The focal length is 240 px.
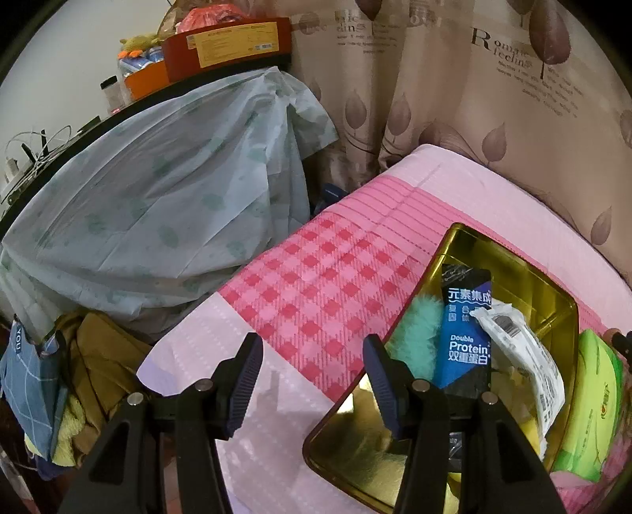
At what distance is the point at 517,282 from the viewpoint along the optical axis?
0.182m

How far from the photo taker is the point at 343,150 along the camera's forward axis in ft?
2.102

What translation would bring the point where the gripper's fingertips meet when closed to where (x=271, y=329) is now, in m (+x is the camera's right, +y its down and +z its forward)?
(-0.033, 0.013, 0.066)

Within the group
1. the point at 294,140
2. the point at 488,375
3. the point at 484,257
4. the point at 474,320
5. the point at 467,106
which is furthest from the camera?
the point at 294,140

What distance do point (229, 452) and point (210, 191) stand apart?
1.876 feet

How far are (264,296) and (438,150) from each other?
45.1 centimetres

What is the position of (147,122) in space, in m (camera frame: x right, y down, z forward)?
(-0.343, -0.312, 0.344)

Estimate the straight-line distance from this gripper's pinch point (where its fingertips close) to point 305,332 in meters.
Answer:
0.066

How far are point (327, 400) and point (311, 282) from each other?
108mm

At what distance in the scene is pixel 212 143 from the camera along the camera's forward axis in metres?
0.496

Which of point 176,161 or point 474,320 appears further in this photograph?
point 176,161

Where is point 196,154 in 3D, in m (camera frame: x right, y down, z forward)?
(-0.278, -0.281, 0.485)

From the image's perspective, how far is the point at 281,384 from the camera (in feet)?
0.552

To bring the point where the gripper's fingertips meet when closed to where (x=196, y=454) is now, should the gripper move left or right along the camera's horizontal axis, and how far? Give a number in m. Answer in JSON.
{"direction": "left", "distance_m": 0.030}

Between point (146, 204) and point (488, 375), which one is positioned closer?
point (488, 375)

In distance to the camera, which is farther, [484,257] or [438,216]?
[438,216]

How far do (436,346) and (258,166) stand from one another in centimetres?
56.9

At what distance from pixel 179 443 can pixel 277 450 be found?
0.120 meters

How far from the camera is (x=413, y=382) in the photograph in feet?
0.251

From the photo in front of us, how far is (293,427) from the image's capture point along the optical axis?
148 mm

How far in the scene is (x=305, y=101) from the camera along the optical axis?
0.571m

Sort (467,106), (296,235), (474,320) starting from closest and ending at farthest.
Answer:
(474,320) → (296,235) → (467,106)

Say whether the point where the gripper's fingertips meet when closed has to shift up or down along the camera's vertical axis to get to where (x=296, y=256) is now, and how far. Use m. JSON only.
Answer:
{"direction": "up", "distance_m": 0.050}

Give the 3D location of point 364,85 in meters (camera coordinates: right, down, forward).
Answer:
(0.105, -0.370, 0.366)

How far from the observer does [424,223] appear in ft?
0.880

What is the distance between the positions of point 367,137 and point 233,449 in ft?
1.832

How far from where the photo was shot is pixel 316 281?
0.224 meters
